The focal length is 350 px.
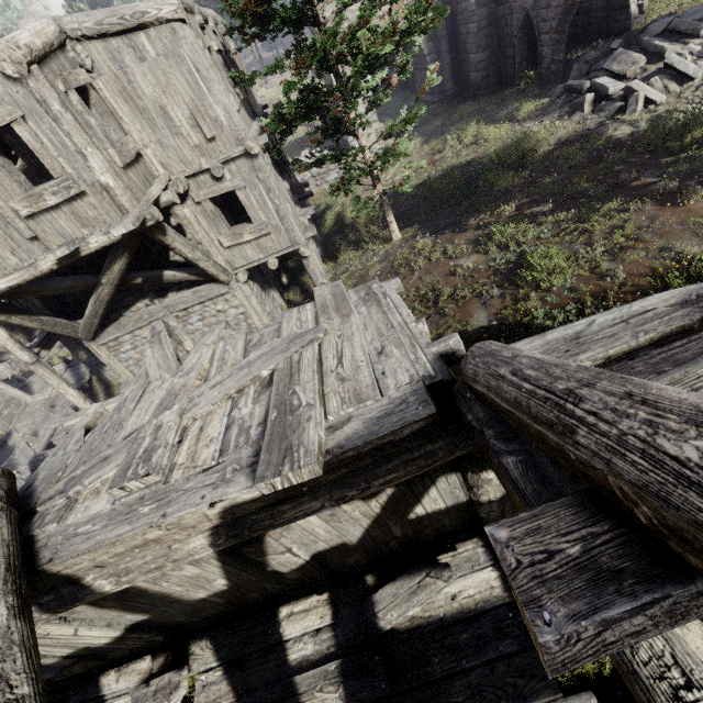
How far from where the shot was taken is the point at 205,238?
953 centimetres

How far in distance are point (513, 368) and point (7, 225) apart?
9243 millimetres

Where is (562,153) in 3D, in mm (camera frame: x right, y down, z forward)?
(6852, -6425, 11391)

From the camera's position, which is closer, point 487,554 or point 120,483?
point 120,483

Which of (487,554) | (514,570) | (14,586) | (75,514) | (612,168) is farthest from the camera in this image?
(612,168)

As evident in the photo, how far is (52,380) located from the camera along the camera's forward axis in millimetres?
11609

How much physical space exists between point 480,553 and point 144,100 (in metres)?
10.7

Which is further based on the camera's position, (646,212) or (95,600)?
(646,212)

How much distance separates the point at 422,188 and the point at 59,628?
16.8 m

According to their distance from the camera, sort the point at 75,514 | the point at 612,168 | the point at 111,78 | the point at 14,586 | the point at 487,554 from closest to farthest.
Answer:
the point at 14,586 < the point at 75,514 < the point at 487,554 < the point at 111,78 < the point at 612,168

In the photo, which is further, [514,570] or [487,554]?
[487,554]

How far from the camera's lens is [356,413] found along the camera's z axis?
9.43 feet

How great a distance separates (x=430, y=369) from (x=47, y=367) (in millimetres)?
13606

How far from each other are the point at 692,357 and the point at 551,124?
15237 millimetres

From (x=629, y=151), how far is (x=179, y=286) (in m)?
13.4

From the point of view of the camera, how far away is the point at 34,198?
6461mm

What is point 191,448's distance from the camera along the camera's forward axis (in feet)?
10.7

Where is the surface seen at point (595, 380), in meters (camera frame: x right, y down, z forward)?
(0.97, 0.12, 1.40)

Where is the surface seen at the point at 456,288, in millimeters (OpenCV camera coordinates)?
(2879, -1734, 9648)

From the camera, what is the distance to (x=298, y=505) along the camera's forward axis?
9.93 feet

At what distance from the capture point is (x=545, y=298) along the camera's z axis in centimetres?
792

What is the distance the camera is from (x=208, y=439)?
3291 mm

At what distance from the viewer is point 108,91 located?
753 cm
